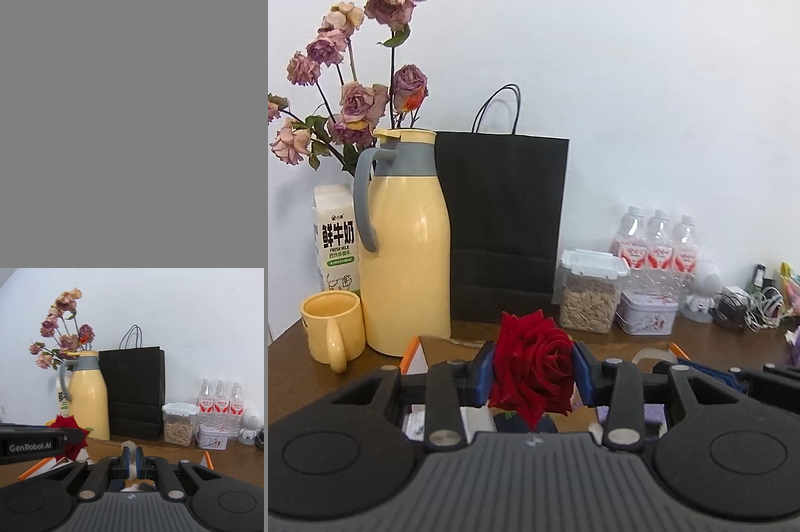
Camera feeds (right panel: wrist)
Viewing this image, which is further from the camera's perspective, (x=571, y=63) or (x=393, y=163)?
(x=571, y=63)

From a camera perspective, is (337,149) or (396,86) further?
(337,149)

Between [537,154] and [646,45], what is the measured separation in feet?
1.252

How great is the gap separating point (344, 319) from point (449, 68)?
50.0 centimetres

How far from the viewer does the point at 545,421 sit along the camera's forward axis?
0.276m

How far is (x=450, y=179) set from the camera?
48.2 cm

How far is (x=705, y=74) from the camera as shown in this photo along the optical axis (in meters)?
0.516

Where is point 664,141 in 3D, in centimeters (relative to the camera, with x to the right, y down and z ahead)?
(27.2, -26.4, 56.5)

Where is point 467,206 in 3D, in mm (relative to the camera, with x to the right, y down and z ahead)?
(-110, -99, 492)

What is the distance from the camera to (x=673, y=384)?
0.084m

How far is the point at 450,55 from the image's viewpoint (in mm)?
497

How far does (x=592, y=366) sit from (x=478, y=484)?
7.2 cm

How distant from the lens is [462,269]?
0.515 m

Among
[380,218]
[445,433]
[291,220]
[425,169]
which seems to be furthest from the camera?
[291,220]

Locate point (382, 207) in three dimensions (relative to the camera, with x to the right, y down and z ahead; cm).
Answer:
(-18.8, -7.3, 34.1)

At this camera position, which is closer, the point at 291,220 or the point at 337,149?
the point at 337,149

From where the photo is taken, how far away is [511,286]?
1.708 feet

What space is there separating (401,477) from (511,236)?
46.6 centimetres

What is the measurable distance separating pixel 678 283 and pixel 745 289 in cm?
26.3

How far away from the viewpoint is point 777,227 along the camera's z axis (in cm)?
62.6

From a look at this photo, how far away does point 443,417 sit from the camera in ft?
0.218

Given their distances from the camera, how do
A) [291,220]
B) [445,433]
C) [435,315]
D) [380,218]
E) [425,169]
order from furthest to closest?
1. [291,220]
2. [435,315]
3. [425,169]
4. [380,218]
5. [445,433]

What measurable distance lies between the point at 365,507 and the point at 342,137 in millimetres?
470
